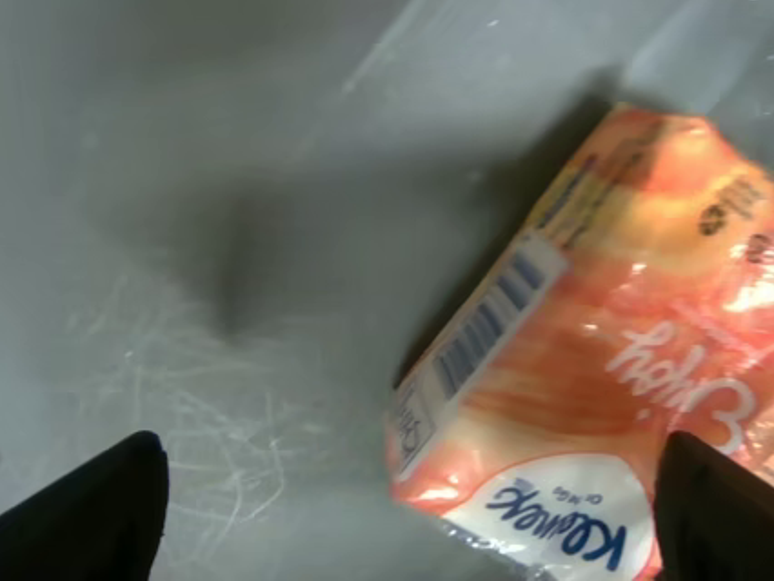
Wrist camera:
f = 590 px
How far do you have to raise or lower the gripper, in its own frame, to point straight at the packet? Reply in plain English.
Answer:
The gripper-frame vertical offset from the gripper line to the packet comes out to 9 mm up.
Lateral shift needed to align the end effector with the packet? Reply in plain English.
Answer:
The side-to-side move that centers the gripper on the packet is 34 mm to the right.
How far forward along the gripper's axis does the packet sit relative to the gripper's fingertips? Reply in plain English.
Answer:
Measured along the approach axis, the fingertips are short of the packet by 12 mm.
